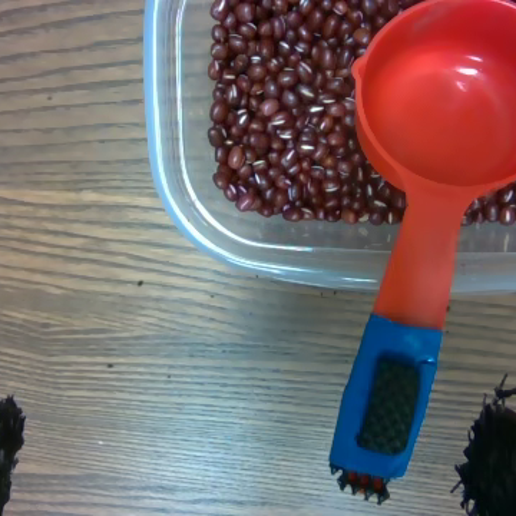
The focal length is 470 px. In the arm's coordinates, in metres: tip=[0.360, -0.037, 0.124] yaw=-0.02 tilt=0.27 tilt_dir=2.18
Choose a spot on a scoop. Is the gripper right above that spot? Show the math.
Scoop: at (469, 105)
Spot straight below the gripper: (297, 273)
Offset right in the image ≈ 0.061 m
Offset up in the image ≈ 0.072 m
Image right, in the arm's axes = (cos(yaw), sin(yaw)) = (cos(-0.02), sin(-0.02)) = (1.000, -0.020)
Image up, in the arm's axes = (-sin(yaw), cos(yaw)) = (0.020, 1.000)
Move = offset right × image right + offset up × image up = 0.061 × (1.000, -0.020) + 0.072 × (0.020, 1.000) = (0.062, 0.071) m
Goal = tip + move = (0.360, -0.037) + (0.062, 0.071) = (0.422, 0.034) m
Length of the move = √(0.062² + 0.071²) = 0.094 m
Lined up (within 0.02 m)? 0.094 ≥ 0.02, so no
